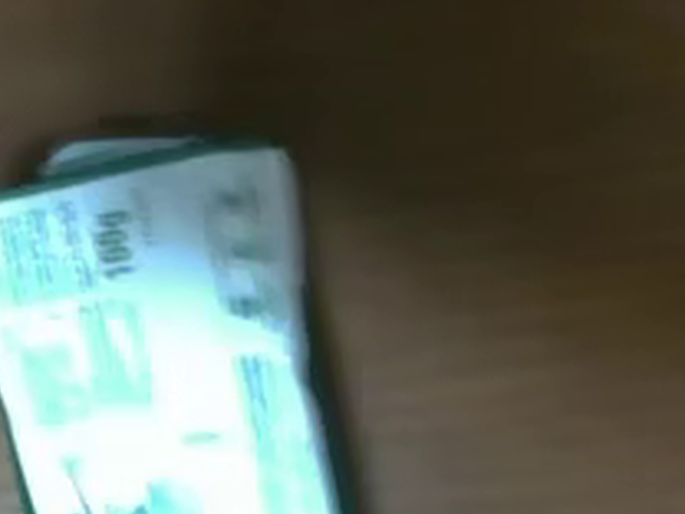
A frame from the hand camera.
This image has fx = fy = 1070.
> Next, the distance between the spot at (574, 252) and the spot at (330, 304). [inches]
1.8 in.
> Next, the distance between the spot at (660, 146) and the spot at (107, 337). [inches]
4.3 in.
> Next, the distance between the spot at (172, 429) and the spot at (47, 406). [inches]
0.8 in.
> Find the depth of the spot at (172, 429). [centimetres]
17.3 cm.
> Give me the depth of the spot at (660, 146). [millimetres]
214 mm.
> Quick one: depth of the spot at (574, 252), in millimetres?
211 mm.
